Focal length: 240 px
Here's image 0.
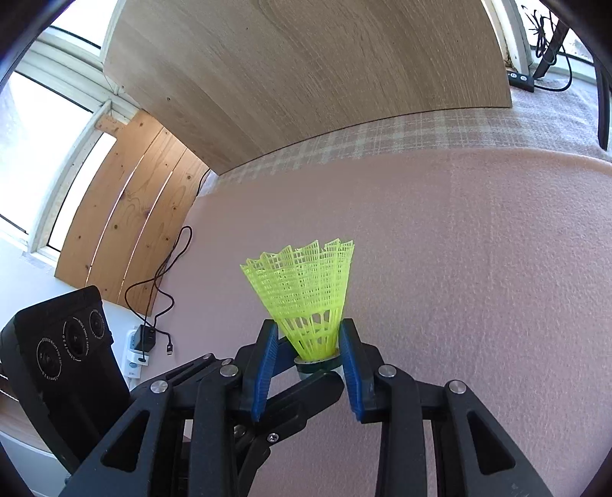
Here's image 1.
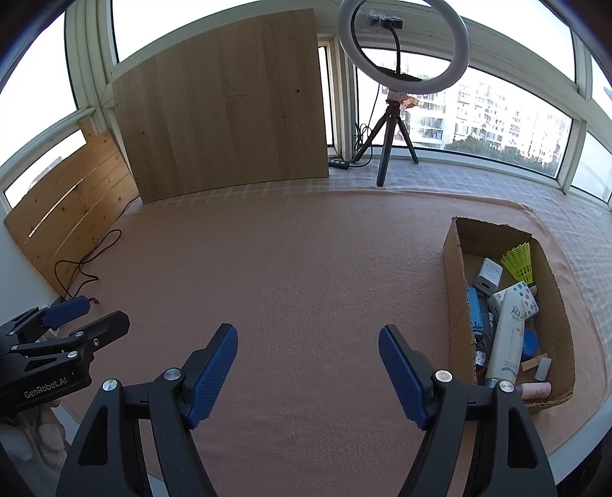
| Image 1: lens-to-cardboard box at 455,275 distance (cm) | 25.2 |
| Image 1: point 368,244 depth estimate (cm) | 35.8 |
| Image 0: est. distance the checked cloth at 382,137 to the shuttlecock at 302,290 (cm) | 20.9 |
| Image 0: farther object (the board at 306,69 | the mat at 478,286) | board |
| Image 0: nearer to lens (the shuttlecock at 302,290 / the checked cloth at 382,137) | shuttlecock |
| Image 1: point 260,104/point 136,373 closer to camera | point 136,373 |
